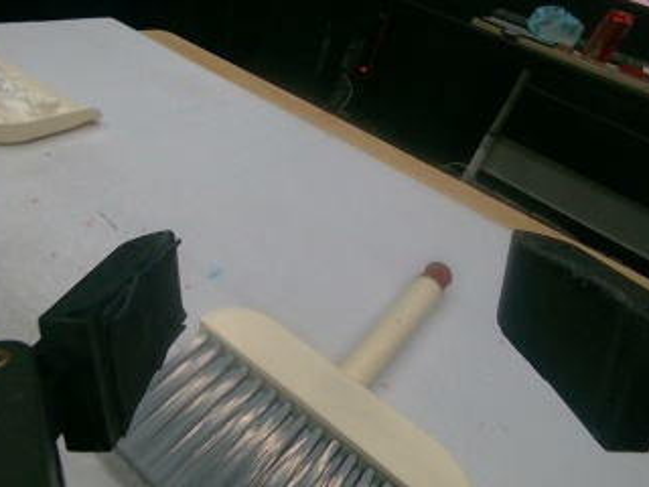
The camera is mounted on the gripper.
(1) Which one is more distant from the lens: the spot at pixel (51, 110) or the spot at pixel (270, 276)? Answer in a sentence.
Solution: The spot at pixel (51, 110) is further away.
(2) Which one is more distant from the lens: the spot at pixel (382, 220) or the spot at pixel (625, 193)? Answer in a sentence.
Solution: The spot at pixel (625, 193) is further away.
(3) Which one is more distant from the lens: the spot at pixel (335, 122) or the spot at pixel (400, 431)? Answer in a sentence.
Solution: The spot at pixel (335, 122) is further away.
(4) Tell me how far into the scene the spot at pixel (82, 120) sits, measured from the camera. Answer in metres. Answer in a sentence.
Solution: I'd say 0.381 m.
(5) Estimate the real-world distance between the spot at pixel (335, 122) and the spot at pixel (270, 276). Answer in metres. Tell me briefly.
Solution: Best guess: 0.348 m.
